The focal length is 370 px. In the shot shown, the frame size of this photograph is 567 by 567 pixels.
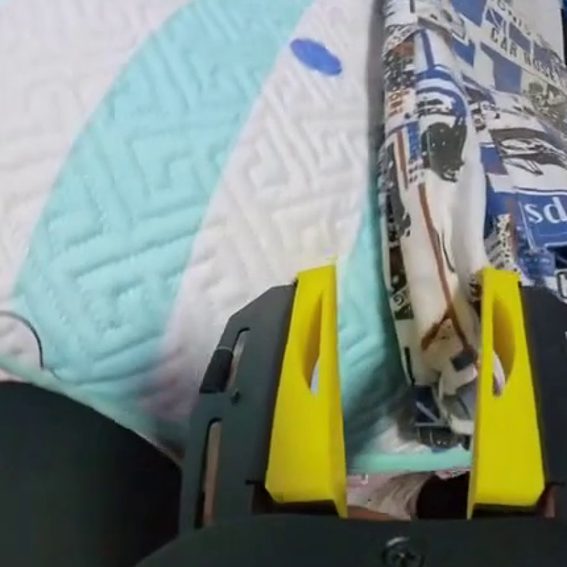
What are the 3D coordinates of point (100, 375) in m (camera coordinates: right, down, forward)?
(-0.084, 0.040, 0.162)

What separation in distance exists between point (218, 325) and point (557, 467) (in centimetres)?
15.4

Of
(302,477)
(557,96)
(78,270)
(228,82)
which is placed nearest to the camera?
(302,477)

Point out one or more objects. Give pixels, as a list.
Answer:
- bed (81, 63)

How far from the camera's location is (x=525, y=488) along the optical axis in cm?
5.3

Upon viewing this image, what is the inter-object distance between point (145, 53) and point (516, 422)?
0.226 m

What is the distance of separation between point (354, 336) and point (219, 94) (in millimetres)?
156

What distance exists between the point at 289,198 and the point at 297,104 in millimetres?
65

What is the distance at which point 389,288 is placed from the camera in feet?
0.709

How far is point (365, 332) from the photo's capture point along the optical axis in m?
0.217

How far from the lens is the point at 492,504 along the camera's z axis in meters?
0.054

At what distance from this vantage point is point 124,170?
0.545 ft

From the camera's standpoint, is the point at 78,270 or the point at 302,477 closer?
the point at 302,477

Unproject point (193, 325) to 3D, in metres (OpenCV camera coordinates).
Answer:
(-0.043, 0.019, 0.177)

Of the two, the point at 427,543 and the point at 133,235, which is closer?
the point at 427,543

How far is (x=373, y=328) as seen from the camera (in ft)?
0.723

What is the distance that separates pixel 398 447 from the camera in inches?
9.13

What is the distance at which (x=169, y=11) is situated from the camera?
0.622 ft
